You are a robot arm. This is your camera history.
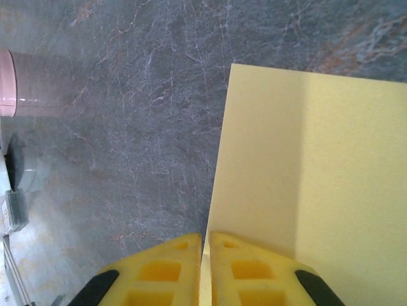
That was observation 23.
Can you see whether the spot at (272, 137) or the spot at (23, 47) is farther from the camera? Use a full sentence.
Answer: Given the spot at (272, 137) and the spot at (23, 47), the farther one from the lens is the spot at (23, 47).
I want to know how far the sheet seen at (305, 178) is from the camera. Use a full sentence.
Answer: The sheet seen at (305, 178) lies at roughly 6.9 cm from the camera.
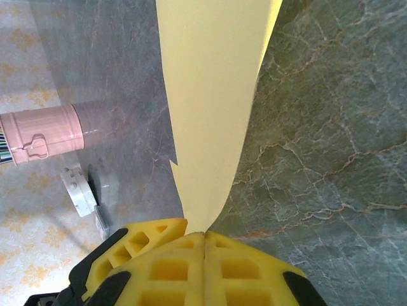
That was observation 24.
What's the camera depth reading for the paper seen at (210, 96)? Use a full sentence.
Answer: The paper seen at (210, 96) sits 14.4 cm from the camera.
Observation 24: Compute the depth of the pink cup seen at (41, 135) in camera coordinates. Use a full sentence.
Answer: Looking through the camera, the pink cup seen at (41, 135) is about 43.0 cm away.
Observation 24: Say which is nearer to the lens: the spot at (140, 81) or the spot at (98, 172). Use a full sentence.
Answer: Comparing the spot at (140, 81) and the spot at (98, 172), the smaller distance from the camera belongs to the spot at (140, 81).
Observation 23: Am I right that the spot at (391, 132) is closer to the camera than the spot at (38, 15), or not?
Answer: Yes
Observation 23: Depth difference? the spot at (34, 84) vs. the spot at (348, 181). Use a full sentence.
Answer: Measured from the camera, the spot at (34, 84) sits behind the spot at (348, 181) by 20.0 cm.
